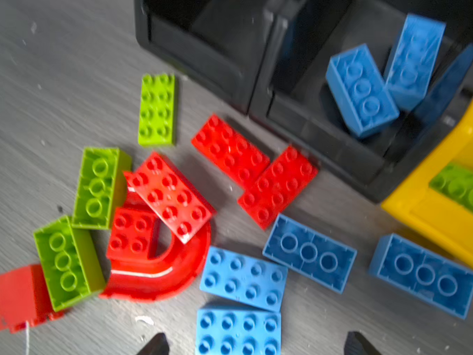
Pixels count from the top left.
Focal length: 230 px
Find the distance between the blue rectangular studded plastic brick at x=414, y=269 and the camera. ~0.169m
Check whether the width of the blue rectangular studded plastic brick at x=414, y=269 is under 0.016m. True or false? false
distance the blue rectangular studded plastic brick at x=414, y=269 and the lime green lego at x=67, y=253 ~0.269m
